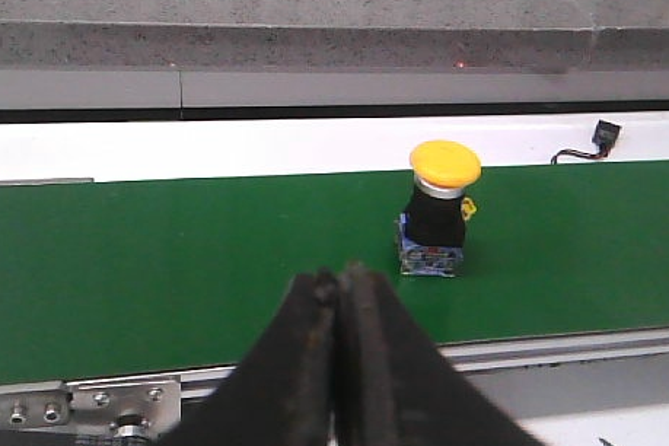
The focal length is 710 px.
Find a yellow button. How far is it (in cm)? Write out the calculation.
Pixel: (446, 165)
Edges: (411, 163), (480, 163)
Size in the image = 480 - 411 = 69 px
True size: about 3.7 cm
Depth = focal length * true size / size in the image = 710 * 3.7 / 69 = 38.1 cm
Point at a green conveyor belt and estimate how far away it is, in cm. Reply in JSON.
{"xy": [83, 279], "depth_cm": 38.5}
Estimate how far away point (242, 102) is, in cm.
64.7
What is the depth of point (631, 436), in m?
0.415
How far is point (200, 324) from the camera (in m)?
0.367
